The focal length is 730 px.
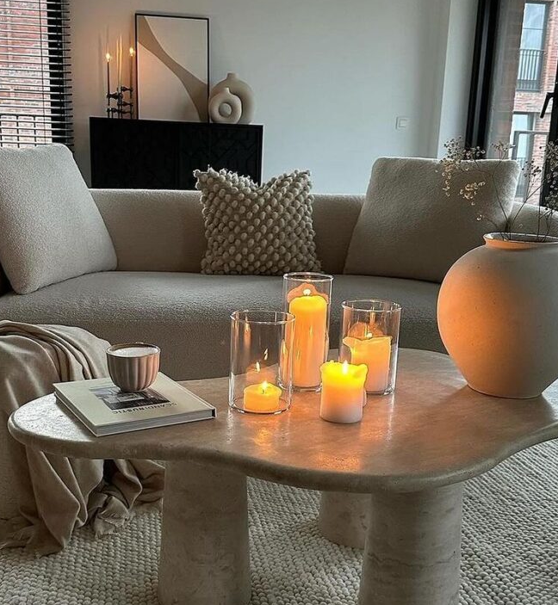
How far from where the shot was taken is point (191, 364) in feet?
7.41

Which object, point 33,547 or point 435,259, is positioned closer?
point 33,547

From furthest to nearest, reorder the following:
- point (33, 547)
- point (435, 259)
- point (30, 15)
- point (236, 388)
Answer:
1. point (30, 15)
2. point (435, 259)
3. point (33, 547)
4. point (236, 388)

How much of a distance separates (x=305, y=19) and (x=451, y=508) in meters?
3.87

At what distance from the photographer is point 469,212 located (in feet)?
8.82

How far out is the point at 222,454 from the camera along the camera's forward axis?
1.13 m

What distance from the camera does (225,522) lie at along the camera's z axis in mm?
1375

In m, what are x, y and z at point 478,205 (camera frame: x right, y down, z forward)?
(0.72, -0.35, 2.67)

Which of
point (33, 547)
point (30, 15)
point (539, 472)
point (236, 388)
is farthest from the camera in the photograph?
point (30, 15)

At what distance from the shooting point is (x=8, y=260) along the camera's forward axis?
2.31 meters

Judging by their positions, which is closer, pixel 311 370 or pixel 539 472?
pixel 311 370

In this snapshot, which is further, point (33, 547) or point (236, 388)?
point (33, 547)

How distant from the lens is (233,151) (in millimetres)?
4301

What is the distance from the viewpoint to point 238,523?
1.40m

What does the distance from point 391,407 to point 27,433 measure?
0.66 metres

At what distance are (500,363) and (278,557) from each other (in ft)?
2.16

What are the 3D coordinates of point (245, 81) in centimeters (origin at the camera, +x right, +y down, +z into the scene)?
(-21, -137, 451)

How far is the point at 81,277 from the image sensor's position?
8.35 feet

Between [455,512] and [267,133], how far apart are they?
362 cm

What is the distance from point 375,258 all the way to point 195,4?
7.91ft

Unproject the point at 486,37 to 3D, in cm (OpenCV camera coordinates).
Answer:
(128, -164, 457)

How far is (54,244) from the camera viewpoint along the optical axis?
2.44m

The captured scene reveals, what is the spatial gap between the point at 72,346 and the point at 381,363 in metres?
0.82
